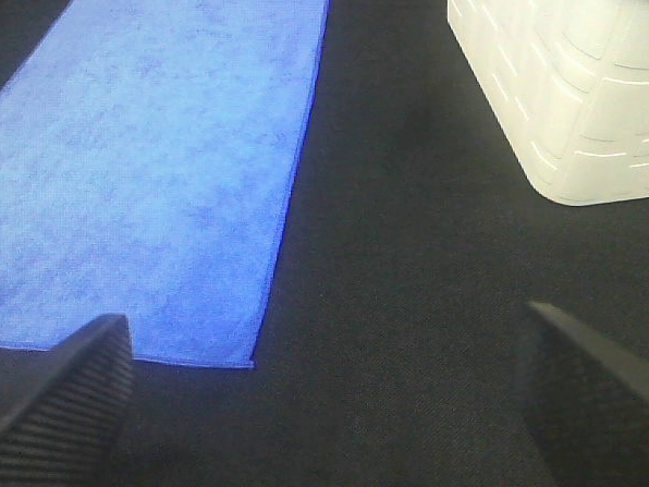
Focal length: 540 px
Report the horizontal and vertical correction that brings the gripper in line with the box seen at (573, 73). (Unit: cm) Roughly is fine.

Jog 16cm right and 3cm up.

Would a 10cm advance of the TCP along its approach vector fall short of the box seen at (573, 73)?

Yes

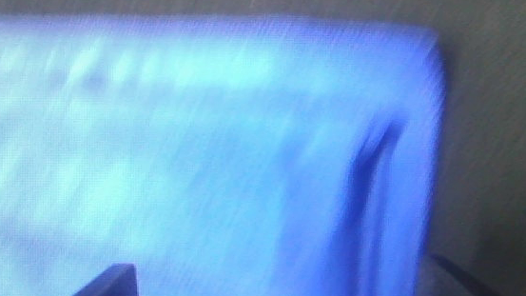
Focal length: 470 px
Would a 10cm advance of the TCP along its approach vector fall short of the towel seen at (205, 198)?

No

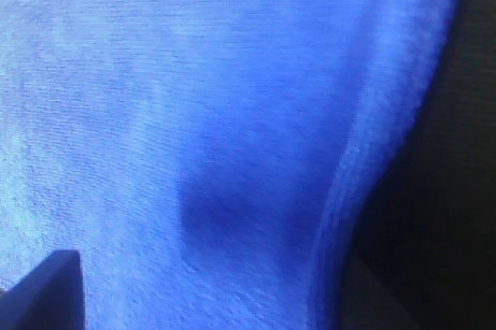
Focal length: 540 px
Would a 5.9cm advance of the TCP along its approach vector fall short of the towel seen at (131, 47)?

No

